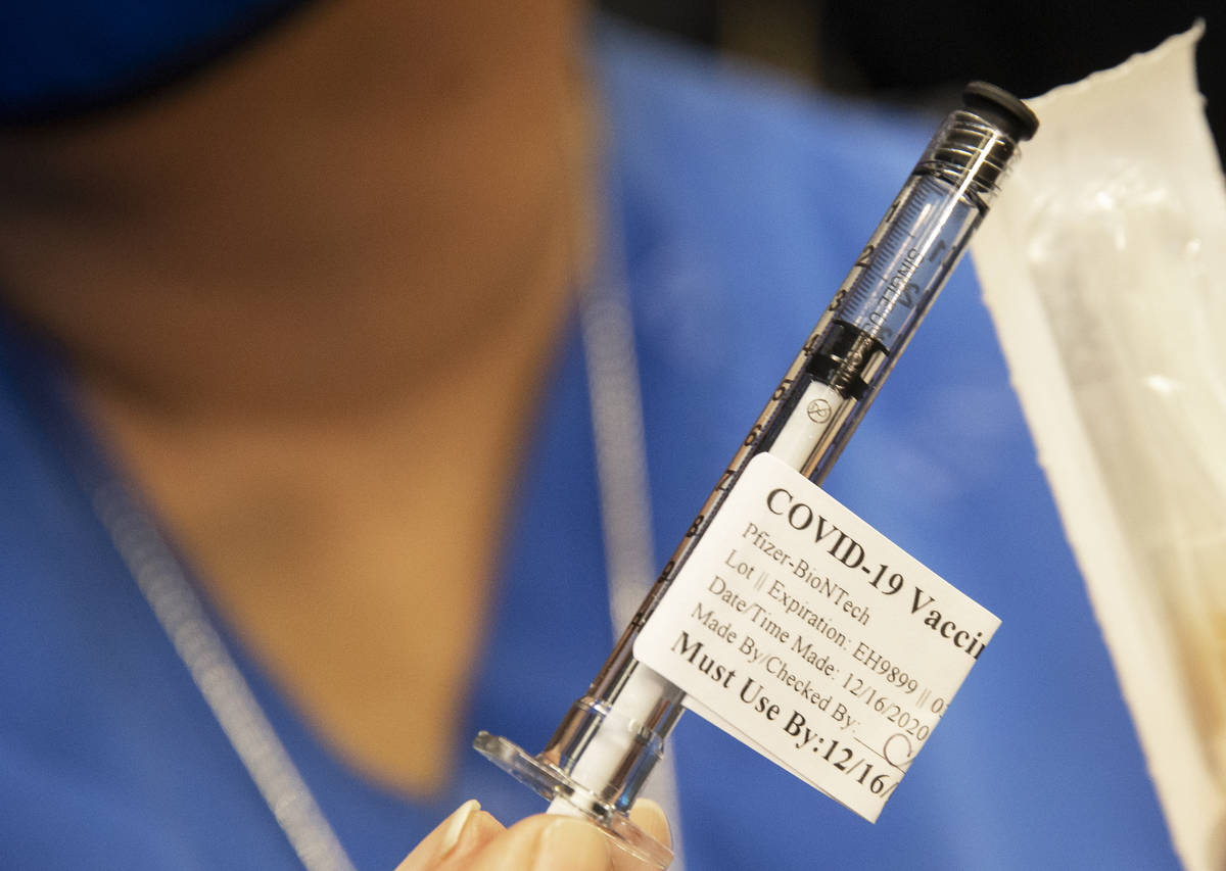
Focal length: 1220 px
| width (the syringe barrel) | 9 mm |
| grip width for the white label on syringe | 30 mm |
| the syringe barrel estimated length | 84 mm |
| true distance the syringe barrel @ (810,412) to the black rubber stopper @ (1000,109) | 36 mm |
